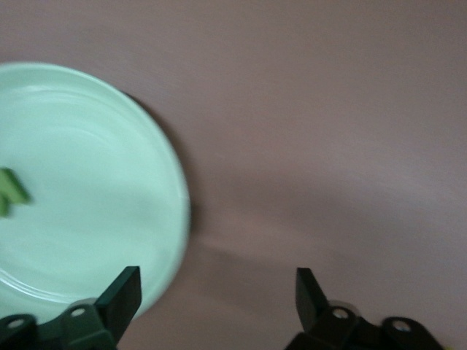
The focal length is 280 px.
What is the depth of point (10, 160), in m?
0.211
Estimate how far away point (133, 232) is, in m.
0.220
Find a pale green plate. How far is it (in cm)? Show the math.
Location: (98, 168)
Edges: (94, 77), (94, 297)
Size in pixels = 297 - 77 = 220 px
True size: about 16.6 cm
Distance = focal length * true size / size in pixels = 280 * 16.6 / 220 = 21.1 cm
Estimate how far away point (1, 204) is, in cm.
21.0
